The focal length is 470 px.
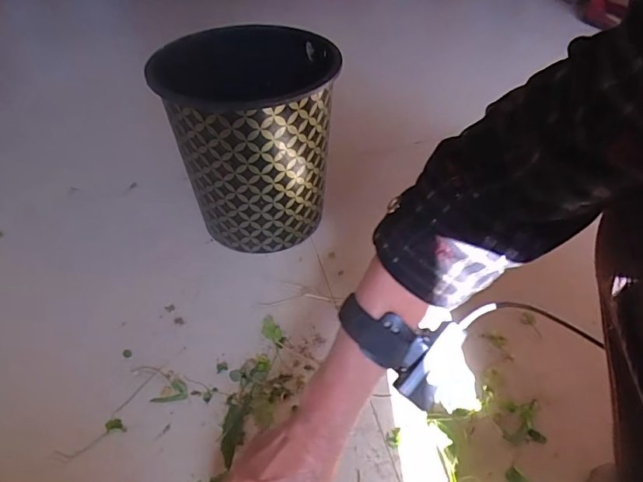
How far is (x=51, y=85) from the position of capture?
1.362 meters

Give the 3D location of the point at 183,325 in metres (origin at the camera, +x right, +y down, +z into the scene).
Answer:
(-0.168, 0.103, 0.570)

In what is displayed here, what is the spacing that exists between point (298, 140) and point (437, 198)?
282 millimetres

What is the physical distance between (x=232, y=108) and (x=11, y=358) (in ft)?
1.323

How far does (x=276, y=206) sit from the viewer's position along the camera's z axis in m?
0.596

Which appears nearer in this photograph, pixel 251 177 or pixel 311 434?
pixel 311 434

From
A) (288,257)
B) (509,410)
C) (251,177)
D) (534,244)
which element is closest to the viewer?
(534,244)

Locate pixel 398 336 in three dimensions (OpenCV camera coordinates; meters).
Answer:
(0.054, 0.066, 0.326)

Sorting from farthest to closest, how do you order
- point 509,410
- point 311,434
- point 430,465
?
point 509,410
point 430,465
point 311,434

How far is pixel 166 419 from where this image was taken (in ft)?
1.591

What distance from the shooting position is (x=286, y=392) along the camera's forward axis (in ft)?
1.644

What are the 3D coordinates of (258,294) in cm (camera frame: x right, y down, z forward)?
(-8.1, 6.9, 60.3)

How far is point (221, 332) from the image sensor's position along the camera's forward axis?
56.2 centimetres

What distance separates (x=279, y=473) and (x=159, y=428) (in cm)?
19.8

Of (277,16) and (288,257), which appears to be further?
(277,16)

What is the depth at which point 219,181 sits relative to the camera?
1.853 feet

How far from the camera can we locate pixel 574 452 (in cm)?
45.1

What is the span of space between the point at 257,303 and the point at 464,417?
274 millimetres

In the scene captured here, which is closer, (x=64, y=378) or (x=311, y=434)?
(x=311, y=434)

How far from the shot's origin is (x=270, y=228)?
0.625m

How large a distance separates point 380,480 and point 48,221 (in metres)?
0.647

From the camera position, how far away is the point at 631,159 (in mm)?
193

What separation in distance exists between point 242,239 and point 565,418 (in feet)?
1.418
